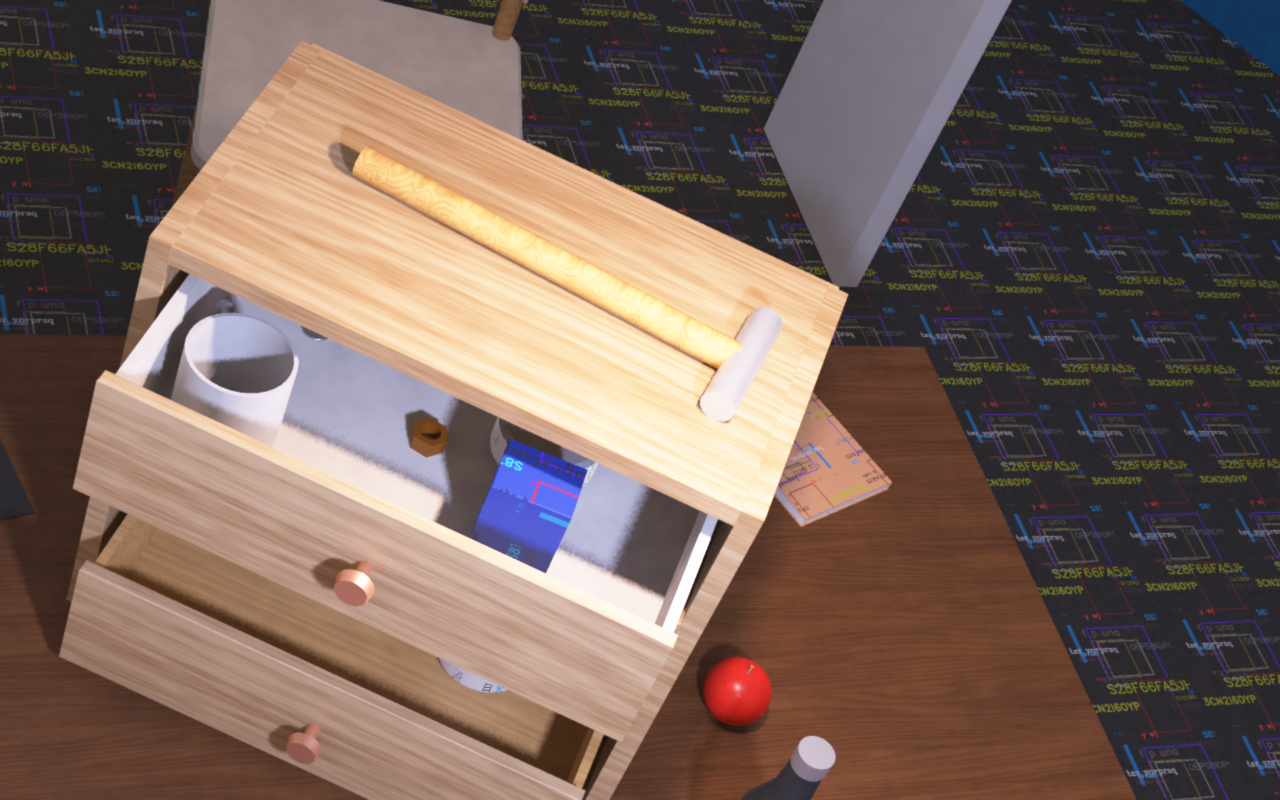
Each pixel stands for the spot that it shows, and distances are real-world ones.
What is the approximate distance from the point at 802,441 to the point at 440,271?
2.293 ft

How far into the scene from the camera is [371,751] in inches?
70.42

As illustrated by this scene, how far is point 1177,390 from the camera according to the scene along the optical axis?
12.980ft

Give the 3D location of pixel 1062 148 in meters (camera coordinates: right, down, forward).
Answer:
(0.807, -0.480, 4.348)

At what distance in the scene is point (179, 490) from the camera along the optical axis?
1570 mm

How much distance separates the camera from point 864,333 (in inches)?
149.36

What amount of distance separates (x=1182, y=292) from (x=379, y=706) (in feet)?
8.91

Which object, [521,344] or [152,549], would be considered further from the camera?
[152,549]

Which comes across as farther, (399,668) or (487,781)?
(399,668)

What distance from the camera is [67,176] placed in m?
3.45

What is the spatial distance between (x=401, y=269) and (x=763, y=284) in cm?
29.5

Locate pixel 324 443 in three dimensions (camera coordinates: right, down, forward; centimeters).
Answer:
(-23.6, 3.3, 170.2)

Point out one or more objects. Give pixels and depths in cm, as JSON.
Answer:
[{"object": "box", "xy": [528, 505], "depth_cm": 162.2}, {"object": "nut", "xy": [425, 443], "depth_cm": 171.6}]

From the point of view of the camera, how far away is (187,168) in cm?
339.7

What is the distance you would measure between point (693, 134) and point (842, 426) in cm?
177.0

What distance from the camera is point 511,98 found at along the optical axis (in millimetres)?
3168

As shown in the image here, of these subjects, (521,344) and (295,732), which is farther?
(295,732)

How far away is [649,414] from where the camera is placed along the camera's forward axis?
5.380ft
